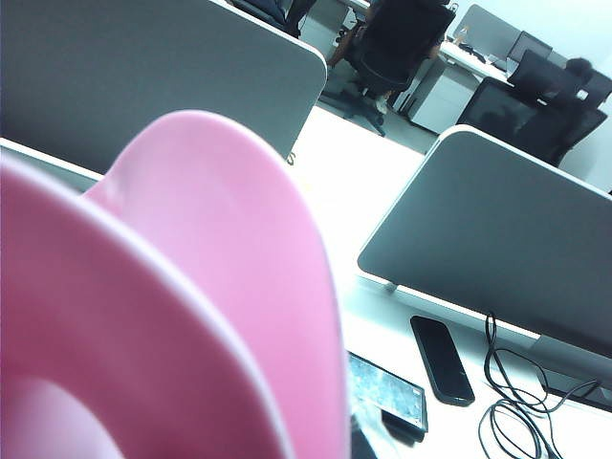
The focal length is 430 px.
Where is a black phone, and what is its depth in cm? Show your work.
Position in the image: (447, 375)
Opposite edges: (425, 318), (458, 404)
Span in the image = sqrt((458 - 425)^2 + (404 - 318)^2) = 92 px
Physical span: about 16.4 cm
Depth = focal length * physical span / span in the image = 430 * 16.4 / 92 = 76.7 cm
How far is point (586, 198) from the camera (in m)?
0.714
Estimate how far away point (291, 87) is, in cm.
60.7
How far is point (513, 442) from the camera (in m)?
0.705
